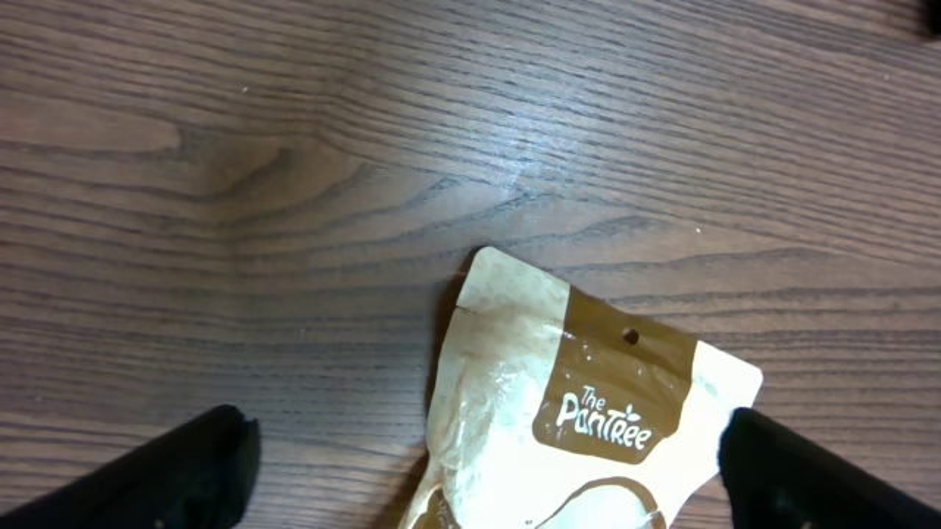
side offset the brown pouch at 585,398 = right by 4.7 cm
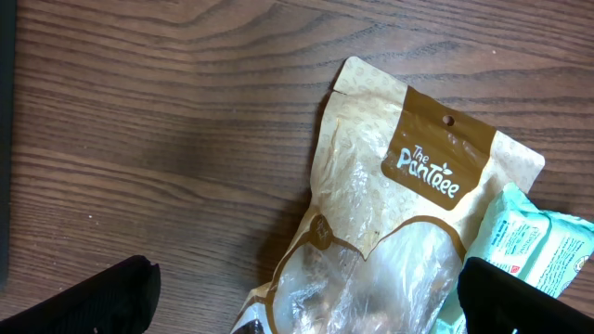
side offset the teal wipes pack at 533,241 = right by 14.3 cm
